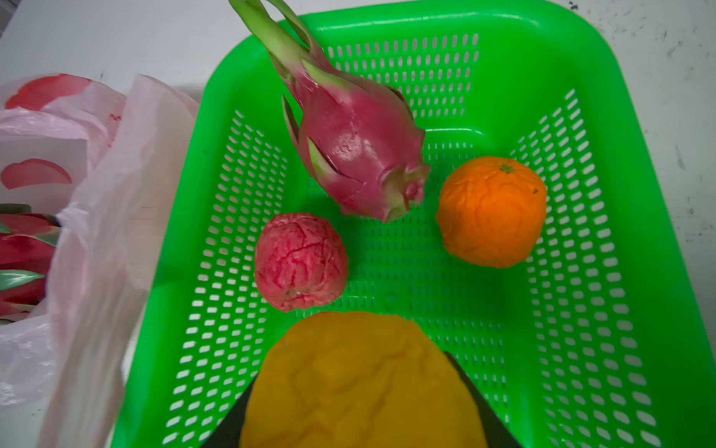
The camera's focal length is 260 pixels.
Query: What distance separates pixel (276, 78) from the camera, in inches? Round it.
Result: 8 inches
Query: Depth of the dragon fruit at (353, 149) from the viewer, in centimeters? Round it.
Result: 17 centimeters
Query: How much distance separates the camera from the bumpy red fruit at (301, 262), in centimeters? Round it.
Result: 17 centimeters
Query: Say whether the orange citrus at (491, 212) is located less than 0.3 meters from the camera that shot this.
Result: yep
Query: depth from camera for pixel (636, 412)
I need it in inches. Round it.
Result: 5 inches
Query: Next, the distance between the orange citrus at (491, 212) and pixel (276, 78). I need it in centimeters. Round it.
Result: 19 centimeters
